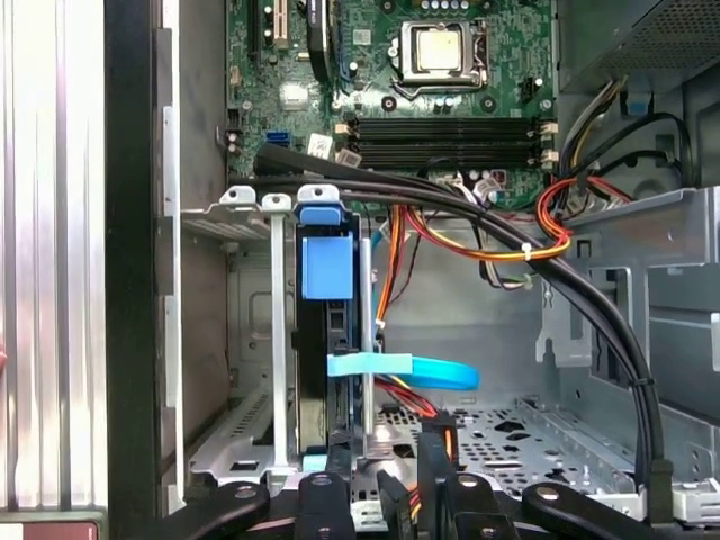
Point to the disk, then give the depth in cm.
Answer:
[326, 350], 19.3 cm

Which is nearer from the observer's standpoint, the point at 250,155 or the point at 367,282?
the point at 367,282

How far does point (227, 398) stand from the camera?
1.053 ft

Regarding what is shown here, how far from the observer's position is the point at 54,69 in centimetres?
34.1

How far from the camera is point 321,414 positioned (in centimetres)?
19.3

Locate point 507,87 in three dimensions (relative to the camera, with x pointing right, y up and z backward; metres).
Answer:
(0.112, 0.143, -0.335)

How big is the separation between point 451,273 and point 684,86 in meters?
0.233

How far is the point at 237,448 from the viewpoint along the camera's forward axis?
0.215m

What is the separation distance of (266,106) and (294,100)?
0.021 metres

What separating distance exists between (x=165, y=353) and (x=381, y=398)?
0.199 m

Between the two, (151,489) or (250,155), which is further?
(250,155)

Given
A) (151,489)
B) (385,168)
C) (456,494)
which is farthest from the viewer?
(385,168)

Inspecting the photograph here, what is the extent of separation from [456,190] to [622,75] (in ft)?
0.496

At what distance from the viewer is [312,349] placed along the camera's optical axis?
192mm

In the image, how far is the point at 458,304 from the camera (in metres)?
0.348

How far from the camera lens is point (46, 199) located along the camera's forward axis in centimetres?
34.0

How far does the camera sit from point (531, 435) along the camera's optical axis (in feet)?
0.914

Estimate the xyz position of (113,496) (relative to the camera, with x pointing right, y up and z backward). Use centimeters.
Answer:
(-9.5, -8.5, -16.9)

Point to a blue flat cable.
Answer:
[423,371]
